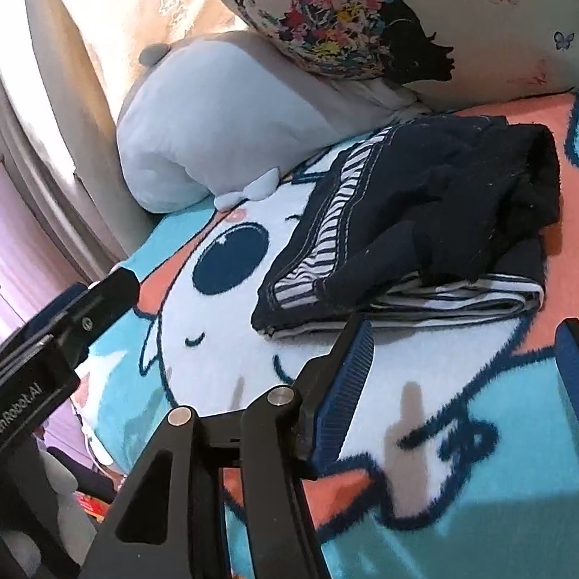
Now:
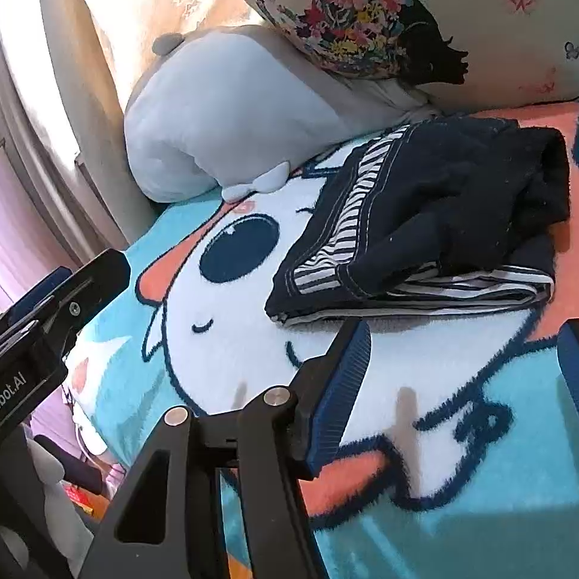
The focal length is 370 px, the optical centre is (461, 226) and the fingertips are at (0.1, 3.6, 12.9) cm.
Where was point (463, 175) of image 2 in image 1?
[445, 179]
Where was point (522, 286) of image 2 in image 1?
[509, 295]
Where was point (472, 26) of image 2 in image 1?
[456, 19]
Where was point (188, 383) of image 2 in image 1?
[182, 397]
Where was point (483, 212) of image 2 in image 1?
[465, 219]
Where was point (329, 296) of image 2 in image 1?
[310, 311]
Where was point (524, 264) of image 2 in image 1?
[511, 272]
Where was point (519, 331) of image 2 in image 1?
[507, 343]
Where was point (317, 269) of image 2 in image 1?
[297, 283]
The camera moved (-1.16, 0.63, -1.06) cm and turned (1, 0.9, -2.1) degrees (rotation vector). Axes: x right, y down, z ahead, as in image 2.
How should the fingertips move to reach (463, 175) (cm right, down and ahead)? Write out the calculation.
In image 1: (445, 179)
Lens distortion: small
Without the rotation = (445, 179) rotated by (-1, -0.9, 2.1) degrees = (441, 185)
Disparity in x = 441 - 463 = -22 px
Pixels from centre = 441 - 461 = -20 px
Depth = (focal length * move right - pixels from centre * move ahead) / disparity = (370 * (-1.16) - (-20) * (-1.06)) / (-22) = (-429.2 - 21.2) / (-22) = -450.4 / (-22) = 20.5 cm
Right of the camera = (x - centre x) * depth / focal length = (463 - 461) * 20.5 / 370 = 0.1 cm
Down from the camera = (y - centre y) * depth / focal length = (175 - 226) * 20.5 / 370 = -2.8 cm
From the fingertips = (right, down, depth) - fingertips = (0.1, -2.8, 20.5) - (0.1, 3.6, 12.9) = (0.0, -6.4, 7.6) cm
Between the fingers? no
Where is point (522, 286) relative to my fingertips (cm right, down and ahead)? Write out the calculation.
In image 1: (509, 295)
Lens distortion: small
Without the rotation = (509, 295) rotated by (-1, -0.9, 2.1) degrees = (501, 303)
Disparity in x = 501 - 522 = -21 px
Pixels from centre = 501 - 461 = 40 px
Depth = (focal length * move right - pixels from centre * move ahead) / disparity = (370 * (-1.16) - 40 * (-1.06)) / (-21) = (-429.2 - (-42.4)) / (-21) = -386.8 / (-21) = 18.4 cm
Right of the camera = (x - centre x) * depth / focal length = (522 - 461) * 18.4 / 370 = 3.0 cm
Down from the camera = (y - centre y) * depth / focal length = (286 - 226) * 18.4 / 370 = 3.0 cm
From the fingertips = (right, down, depth) - fingertips = (3.0, 3.0, 18.4) - (0.1, 3.6, 12.9) = (2.9, -0.6, 5.5) cm
Between the fingers? no
